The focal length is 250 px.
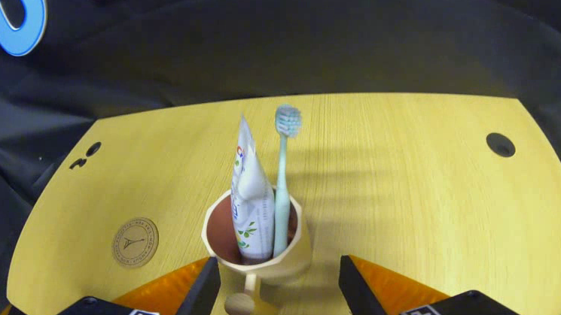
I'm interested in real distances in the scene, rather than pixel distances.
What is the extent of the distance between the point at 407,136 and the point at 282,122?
0.24 metres

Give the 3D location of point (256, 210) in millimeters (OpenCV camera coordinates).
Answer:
(-17, 43, 169)

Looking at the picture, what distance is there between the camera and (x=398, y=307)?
0.07 meters

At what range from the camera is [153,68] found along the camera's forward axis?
0.38 metres

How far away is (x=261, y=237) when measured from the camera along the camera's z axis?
0.18m

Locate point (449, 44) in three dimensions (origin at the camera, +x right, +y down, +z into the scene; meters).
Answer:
(0.257, -0.191, 0.262)

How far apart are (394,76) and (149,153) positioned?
469mm

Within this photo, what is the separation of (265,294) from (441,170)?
27.1cm

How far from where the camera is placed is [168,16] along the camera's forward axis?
0.27 metres

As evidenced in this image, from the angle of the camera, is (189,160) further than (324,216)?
Yes

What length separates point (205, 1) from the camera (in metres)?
0.25

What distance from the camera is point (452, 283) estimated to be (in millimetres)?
168

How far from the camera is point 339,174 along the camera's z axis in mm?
302

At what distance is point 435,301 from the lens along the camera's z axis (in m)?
0.07

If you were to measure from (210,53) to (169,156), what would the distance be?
214 mm

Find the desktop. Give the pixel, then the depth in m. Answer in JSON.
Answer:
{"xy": [410, 198], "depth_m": 0.253}

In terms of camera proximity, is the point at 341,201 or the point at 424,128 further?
the point at 424,128

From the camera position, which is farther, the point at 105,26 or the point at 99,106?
the point at 99,106
